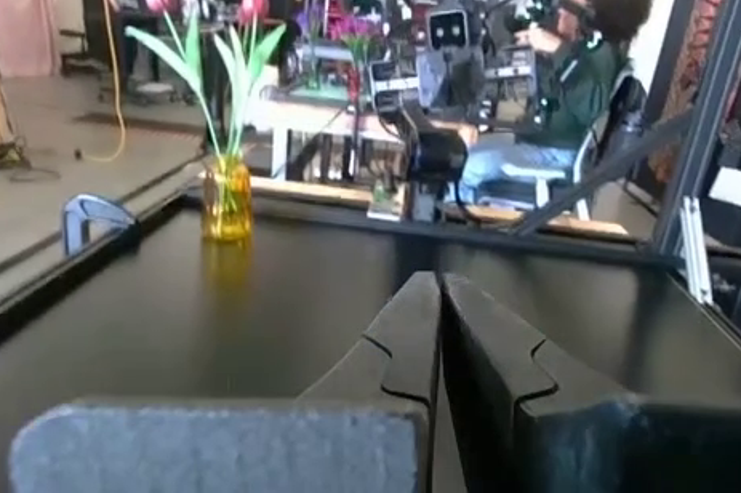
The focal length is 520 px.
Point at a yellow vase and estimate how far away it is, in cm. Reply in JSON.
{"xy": [226, 221], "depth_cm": 67.6}
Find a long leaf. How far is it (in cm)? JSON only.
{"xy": [173, 60], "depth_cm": 62.9}
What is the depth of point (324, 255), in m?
0.669
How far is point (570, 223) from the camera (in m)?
0.861
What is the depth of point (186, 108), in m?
5.429
